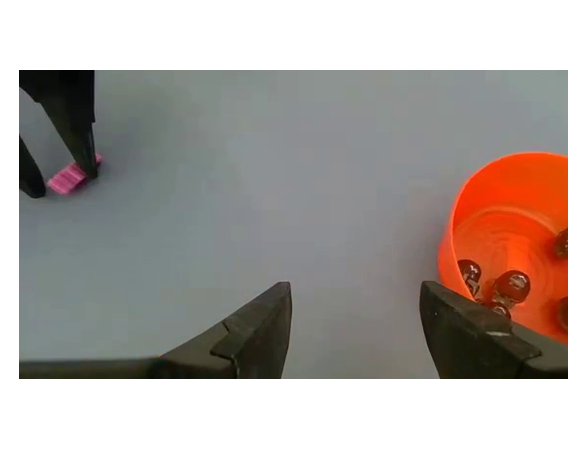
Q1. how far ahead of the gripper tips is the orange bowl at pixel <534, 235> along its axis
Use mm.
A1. 99

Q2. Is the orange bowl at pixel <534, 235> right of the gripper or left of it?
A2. right

